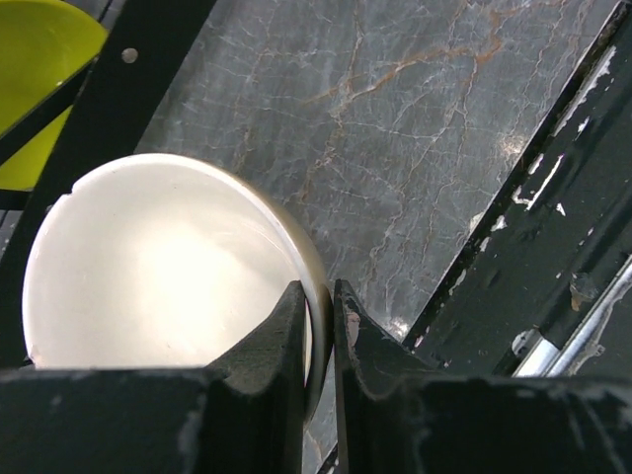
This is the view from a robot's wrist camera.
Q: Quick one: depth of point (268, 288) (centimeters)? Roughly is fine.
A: Roughly 16cm from the viewpoint.
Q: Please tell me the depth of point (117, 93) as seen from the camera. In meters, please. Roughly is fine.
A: Looks like 0.22m.
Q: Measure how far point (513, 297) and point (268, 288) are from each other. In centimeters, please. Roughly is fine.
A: 13cm
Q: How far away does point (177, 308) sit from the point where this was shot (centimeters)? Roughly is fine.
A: Somewhere near 17cm.
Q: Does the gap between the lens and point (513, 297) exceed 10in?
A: no
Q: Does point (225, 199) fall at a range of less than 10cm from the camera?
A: no
